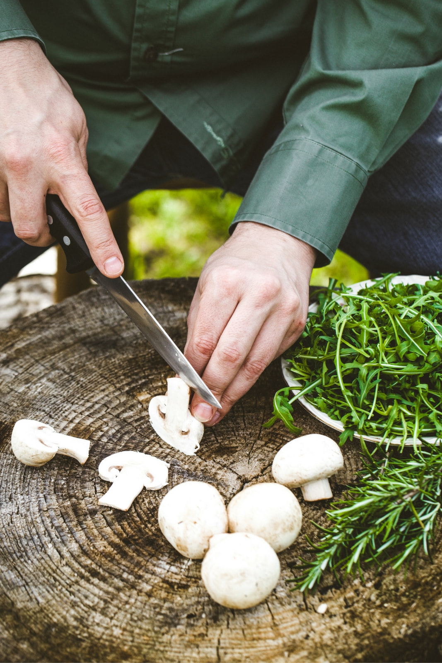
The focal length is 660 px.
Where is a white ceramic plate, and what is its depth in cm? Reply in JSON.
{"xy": [326, 416], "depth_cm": 49.7}
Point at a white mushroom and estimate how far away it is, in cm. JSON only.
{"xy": [45, 444], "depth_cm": 47.8}
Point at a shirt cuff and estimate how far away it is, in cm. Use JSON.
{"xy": [305, 194], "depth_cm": 55.5}
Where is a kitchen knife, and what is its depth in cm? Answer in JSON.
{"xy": [121, 295], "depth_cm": 51.9}
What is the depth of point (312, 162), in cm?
56.1
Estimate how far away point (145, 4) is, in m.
0.579
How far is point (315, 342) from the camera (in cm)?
52.3
